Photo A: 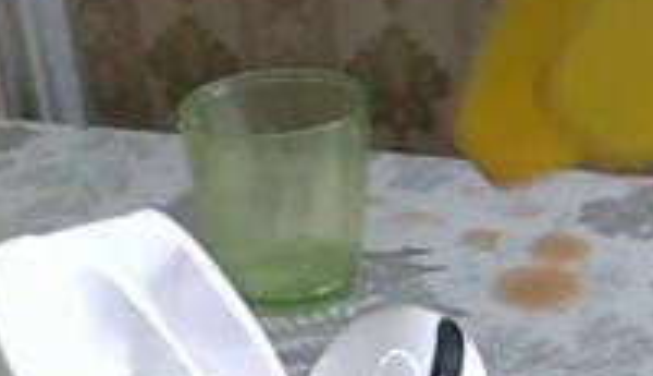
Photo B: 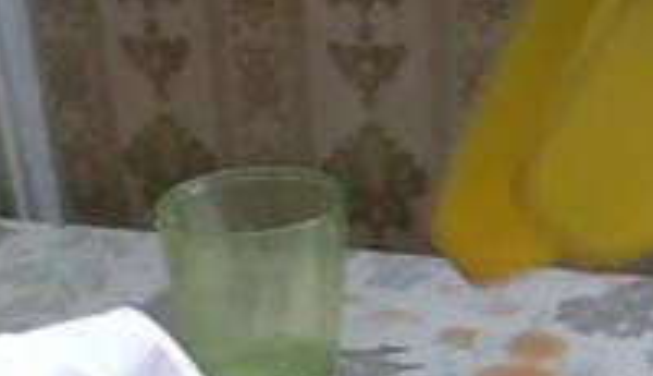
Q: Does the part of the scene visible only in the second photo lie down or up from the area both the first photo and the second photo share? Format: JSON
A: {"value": "up"}
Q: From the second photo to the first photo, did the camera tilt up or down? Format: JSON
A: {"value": "down"}
